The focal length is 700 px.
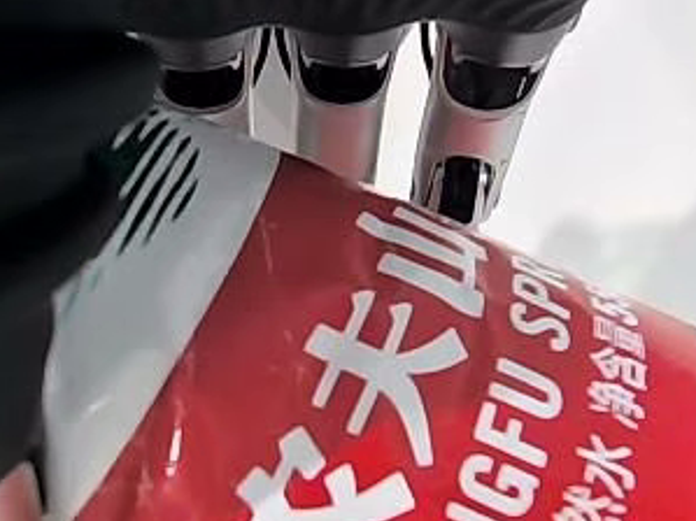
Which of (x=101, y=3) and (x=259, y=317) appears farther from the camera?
(x=259, y=317)

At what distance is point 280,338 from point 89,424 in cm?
2.7

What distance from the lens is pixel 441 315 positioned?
9.8 cm

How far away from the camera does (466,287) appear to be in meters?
0.101

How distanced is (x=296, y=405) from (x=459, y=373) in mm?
22

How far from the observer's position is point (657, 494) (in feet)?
0.308

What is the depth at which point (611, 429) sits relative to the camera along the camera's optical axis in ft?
0.319

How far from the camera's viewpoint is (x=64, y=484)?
0.084 meters

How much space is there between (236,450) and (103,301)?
2.6 cm

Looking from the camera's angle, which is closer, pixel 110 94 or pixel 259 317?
pixel 110 94

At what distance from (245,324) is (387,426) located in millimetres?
23

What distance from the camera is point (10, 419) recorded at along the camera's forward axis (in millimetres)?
62

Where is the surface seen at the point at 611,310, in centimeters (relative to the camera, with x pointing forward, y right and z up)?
(11.0, 3.9, -0.8)

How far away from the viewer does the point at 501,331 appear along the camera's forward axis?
9.9 cm

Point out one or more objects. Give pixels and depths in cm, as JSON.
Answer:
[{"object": "bottle", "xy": [466, 494], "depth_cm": 9.0}]

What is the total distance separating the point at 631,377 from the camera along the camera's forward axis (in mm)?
102

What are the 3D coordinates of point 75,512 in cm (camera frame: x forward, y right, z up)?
(8.5, -3.4, -3.2)
